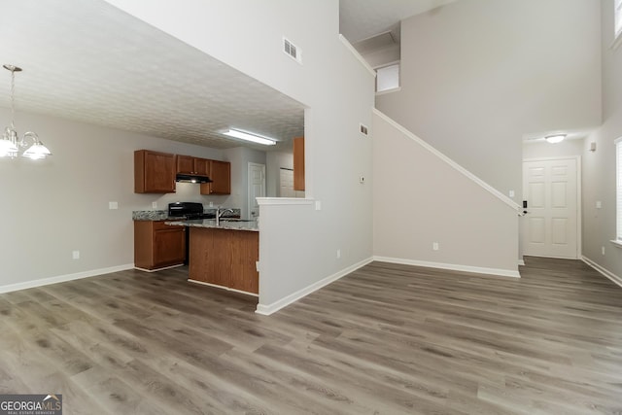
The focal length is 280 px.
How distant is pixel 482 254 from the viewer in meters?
4.85

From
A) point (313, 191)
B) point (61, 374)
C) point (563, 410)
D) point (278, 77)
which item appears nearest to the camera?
point (563, 410)

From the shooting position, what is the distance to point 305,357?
2240mm

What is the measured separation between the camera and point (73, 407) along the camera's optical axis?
169cm

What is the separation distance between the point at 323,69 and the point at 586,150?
565 centimetres

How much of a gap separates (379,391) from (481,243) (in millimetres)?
3975

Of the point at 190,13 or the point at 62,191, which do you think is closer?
the point at 190,13

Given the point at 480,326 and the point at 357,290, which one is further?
the point at 357,290

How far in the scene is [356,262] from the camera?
5199mm

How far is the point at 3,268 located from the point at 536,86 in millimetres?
9183

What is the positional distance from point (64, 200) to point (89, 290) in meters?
1.61

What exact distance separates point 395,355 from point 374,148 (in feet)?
14.3

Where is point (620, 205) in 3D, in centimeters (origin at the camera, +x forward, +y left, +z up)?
(420, -466, 3)

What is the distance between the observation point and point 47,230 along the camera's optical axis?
4293 mm

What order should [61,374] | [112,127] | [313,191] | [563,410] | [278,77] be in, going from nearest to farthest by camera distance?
[563,410], [61,374], [278,77], [313,191], [112,127]

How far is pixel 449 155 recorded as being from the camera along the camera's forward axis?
19.9 feet

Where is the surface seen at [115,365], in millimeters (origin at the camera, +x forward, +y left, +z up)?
(2115, 1484, -1200)

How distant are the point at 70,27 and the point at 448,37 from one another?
6604 millimetres

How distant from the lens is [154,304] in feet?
11.1

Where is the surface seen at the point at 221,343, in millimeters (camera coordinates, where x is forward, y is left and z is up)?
(2457, 791, -1198)

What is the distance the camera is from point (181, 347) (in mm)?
2387

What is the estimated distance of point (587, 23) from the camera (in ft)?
16.1

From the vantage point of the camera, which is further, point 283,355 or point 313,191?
point 313,191
